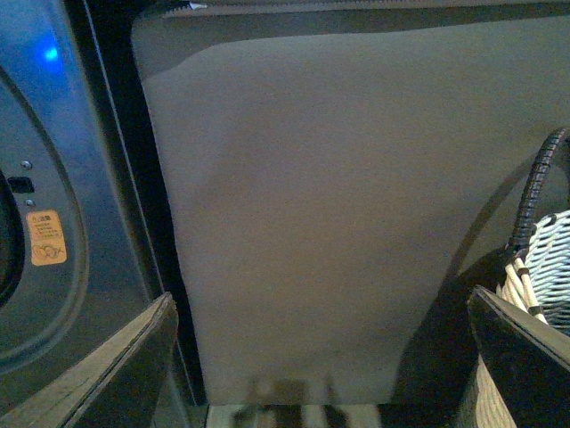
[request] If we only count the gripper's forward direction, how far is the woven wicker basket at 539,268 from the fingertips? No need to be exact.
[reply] About 21cm
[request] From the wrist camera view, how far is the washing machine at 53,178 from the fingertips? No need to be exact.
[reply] About 31cm
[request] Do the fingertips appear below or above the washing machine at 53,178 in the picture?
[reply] Below
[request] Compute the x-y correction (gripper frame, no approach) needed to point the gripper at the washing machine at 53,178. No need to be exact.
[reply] Left: 22cm / down: 6cm
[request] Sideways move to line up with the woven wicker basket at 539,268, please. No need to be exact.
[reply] Right: 25cm
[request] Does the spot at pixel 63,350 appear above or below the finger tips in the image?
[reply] Below
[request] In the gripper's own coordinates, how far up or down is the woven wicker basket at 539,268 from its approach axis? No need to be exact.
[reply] Down: 15cm
